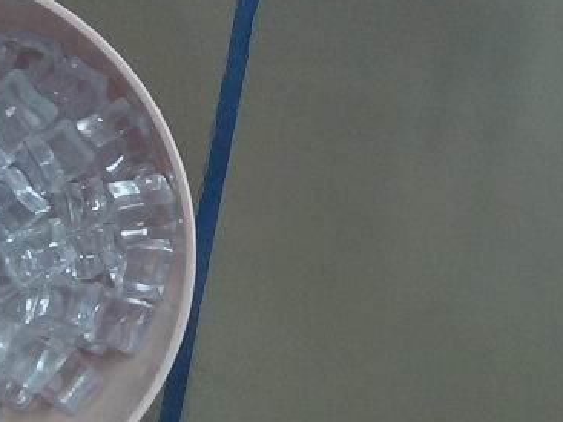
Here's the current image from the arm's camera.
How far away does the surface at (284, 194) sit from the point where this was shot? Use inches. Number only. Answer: 13.4
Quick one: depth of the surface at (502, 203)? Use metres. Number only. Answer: 0.346
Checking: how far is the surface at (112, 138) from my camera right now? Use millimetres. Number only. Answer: 282
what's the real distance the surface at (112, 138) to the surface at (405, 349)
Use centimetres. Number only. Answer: 17.4
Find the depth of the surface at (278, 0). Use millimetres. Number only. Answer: 332
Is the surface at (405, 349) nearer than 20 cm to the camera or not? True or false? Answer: false
